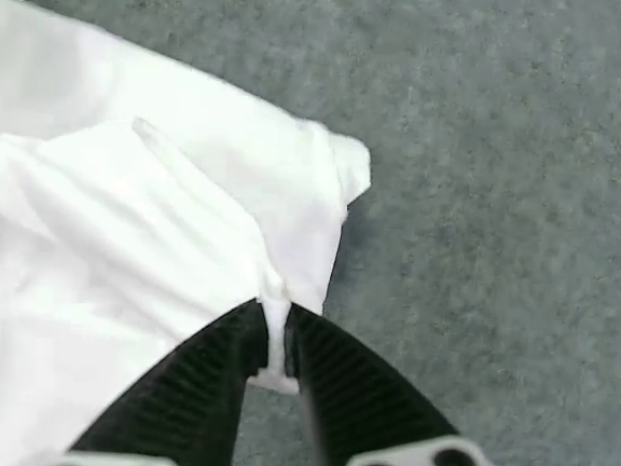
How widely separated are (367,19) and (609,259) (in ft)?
0.706

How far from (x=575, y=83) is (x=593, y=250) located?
10.6cm

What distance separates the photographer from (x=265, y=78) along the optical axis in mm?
251

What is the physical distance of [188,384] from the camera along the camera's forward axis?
9.4 centimetres

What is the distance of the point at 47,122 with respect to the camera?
218mm

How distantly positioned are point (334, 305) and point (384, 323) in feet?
0.102

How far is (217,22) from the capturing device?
0.243m

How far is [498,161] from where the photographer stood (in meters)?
0.294

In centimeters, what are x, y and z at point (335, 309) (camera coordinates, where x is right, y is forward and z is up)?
(1.4, 26.6, -4.1)

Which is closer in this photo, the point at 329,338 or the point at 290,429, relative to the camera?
the point at 329,338

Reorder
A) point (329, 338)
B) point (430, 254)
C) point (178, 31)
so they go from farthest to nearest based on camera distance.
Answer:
point (430, 254)
point (178, 31)
point (329, 338)

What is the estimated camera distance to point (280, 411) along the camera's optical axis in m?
0.260

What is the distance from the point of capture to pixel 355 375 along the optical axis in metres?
0.099

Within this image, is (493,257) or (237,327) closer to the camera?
(237,327)

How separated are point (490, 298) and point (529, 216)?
56 mm

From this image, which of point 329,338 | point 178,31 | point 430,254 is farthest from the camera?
point 430,254

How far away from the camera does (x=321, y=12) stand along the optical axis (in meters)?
0.259

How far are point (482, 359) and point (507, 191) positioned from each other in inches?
3.99

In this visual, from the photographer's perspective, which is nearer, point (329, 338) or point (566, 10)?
point (329, 338)

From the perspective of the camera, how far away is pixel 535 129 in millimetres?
301

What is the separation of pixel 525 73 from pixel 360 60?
4.25 inches

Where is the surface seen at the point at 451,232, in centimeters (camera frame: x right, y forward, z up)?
(8.2, 28.6, 0.0)

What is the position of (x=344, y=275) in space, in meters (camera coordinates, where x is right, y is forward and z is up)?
(0.019, 0.267, -0.023)
